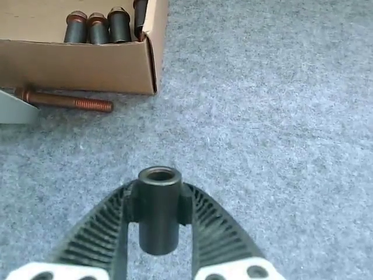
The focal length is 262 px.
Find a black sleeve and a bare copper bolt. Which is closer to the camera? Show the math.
Black sleeve: at (158, 224), depth ≈ 11.4 cm
Bare copper bolt: at (64, 101), depth ≈ 20.9 cm
Compare the depths: 11.4 < 20.9
Closer: black sleeve
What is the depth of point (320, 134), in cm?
20.5
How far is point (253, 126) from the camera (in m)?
0.209
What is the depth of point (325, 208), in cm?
18.4
